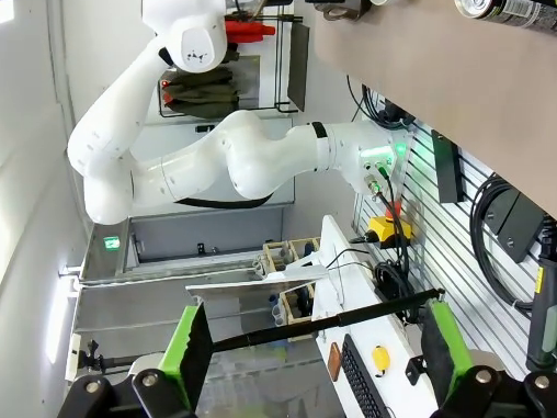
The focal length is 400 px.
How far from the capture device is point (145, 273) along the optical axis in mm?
4700

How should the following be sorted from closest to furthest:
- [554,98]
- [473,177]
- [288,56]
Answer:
[554,98]
[473,177]
[288,56]

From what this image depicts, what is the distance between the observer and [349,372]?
122.0 centimetres

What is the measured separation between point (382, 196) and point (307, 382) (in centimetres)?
274.2

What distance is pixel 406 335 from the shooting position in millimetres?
892

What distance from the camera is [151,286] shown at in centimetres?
442.7

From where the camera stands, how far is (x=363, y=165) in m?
0.919

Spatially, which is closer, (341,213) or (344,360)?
(344,360)

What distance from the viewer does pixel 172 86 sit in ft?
13.689

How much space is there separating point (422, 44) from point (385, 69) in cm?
12.5

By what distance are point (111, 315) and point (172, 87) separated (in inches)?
101.23

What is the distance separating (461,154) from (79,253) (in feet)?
14.224

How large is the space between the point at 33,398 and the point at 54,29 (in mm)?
3359

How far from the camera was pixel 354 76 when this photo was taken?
77.8cm

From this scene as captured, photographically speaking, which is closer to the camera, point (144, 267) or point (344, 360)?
point (344, 360)

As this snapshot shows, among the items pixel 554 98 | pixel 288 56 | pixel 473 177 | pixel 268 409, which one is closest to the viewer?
pixel 554 98

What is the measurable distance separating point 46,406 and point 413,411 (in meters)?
3.115

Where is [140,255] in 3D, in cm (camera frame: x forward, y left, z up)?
(507.5, 183.8, -61.3)

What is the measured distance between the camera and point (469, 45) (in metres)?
0.423

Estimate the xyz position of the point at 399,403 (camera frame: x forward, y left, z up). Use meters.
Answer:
(0.913, -0.305, -0.506)

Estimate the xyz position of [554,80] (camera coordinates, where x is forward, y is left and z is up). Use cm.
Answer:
(30.7, -26.7, 12.5)

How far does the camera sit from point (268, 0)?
53.7 centimetres
